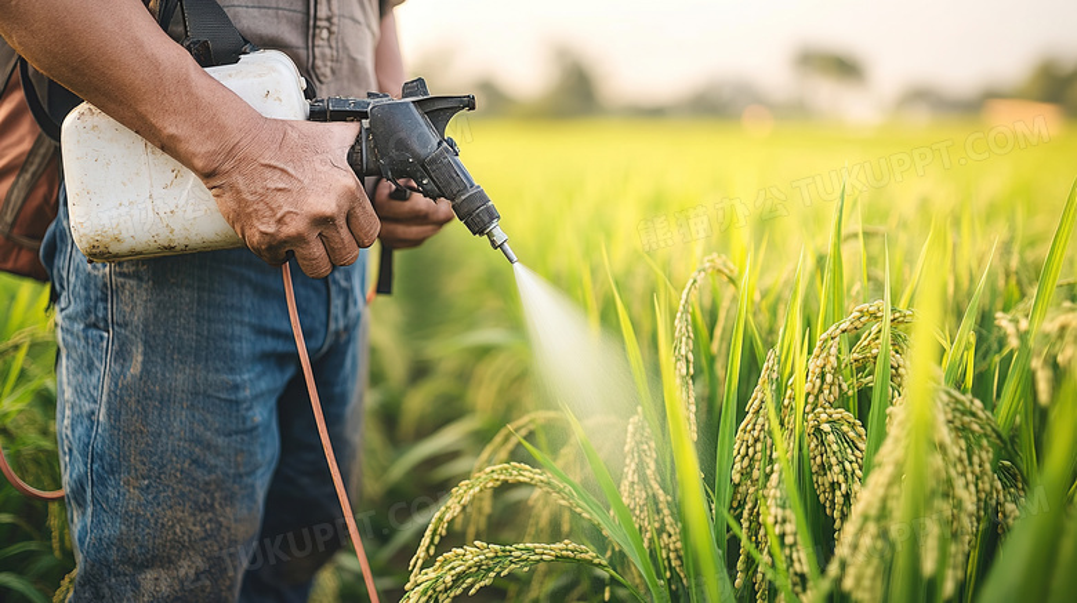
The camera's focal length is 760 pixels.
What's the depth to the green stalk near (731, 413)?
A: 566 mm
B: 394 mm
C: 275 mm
A
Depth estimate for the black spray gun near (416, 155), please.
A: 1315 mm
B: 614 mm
B
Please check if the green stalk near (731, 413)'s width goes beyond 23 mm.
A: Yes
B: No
B
